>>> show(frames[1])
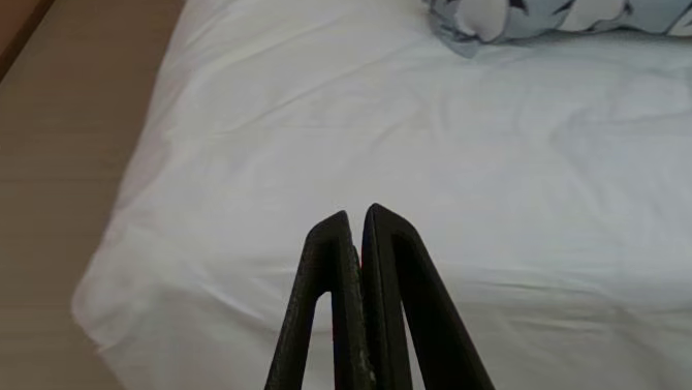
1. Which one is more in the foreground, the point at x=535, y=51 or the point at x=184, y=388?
point at x=184, y=388
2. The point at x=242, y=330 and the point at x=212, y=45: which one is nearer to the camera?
point at x=242, y=330
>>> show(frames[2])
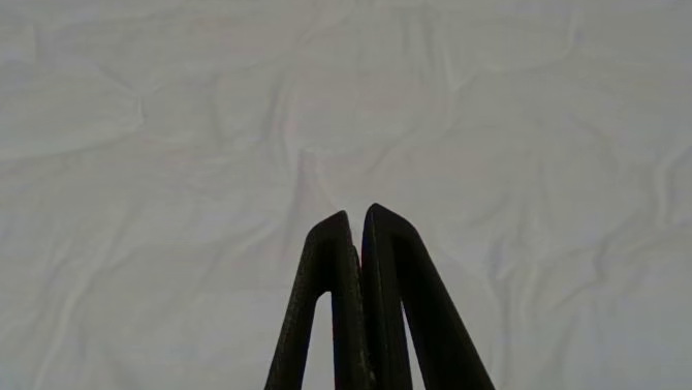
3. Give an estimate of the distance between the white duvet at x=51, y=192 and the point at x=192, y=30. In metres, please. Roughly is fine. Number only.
0.32
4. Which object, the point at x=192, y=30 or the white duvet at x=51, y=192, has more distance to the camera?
point at x=192, y=30
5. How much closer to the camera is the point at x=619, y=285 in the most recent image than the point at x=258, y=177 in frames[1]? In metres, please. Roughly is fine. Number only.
0.10
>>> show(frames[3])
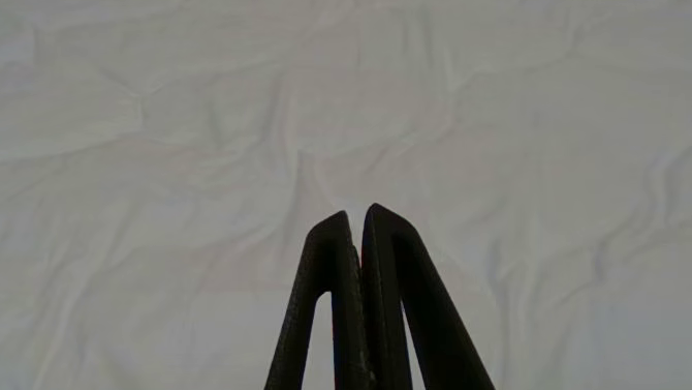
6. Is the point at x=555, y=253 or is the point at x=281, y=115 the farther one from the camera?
point at x=281, y=115
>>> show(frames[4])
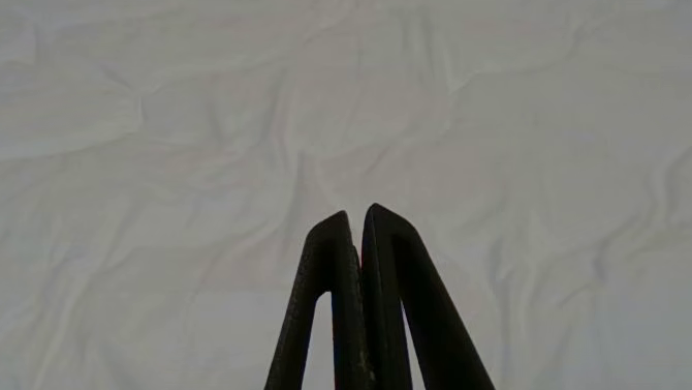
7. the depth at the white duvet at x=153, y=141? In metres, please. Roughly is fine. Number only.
0.61
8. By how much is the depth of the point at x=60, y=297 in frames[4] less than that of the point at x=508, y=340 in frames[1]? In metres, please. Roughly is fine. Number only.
0.11
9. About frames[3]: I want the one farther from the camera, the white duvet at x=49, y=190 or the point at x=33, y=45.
point at x=33, y=45
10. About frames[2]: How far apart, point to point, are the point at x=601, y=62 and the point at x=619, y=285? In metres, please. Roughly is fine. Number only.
0.34
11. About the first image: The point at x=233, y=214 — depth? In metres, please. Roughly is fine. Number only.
0.56
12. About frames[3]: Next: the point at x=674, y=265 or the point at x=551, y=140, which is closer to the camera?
point at x=674, y=265
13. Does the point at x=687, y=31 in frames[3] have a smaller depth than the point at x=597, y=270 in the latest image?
no
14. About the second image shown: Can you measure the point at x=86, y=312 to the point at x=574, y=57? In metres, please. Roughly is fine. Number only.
0.57
